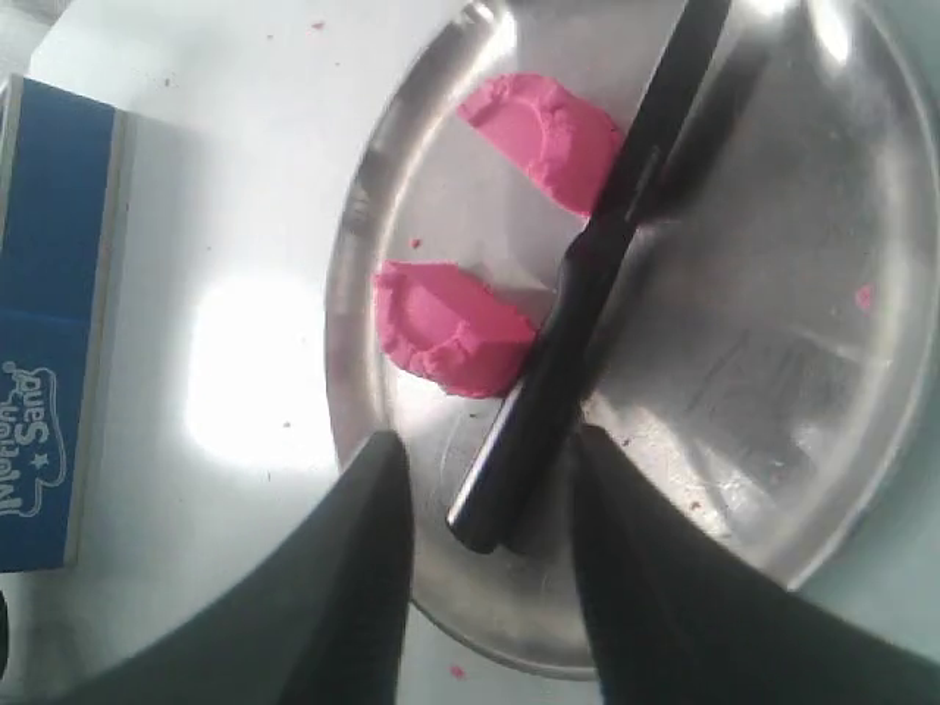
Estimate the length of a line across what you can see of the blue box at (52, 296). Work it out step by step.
Physical size ~ 38.9 cm
Edge pixels: (36, 571), (65, 91)
Apparent size = sqrt((65 - 36)**2 + (571 - 91)**2) = 481 px
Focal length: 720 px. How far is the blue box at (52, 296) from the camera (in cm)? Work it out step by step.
Distance = focal length * physical size / apparent size = 720 * 38.9 / 481 = 58.2 cm
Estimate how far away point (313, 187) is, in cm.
41.6
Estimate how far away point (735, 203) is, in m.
0.227
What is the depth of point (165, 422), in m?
0.490
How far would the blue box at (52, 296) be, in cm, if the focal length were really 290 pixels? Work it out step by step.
Distance = focal length * physical size / apparent size = 290 * 38.9 / 481 = 23.5 cm
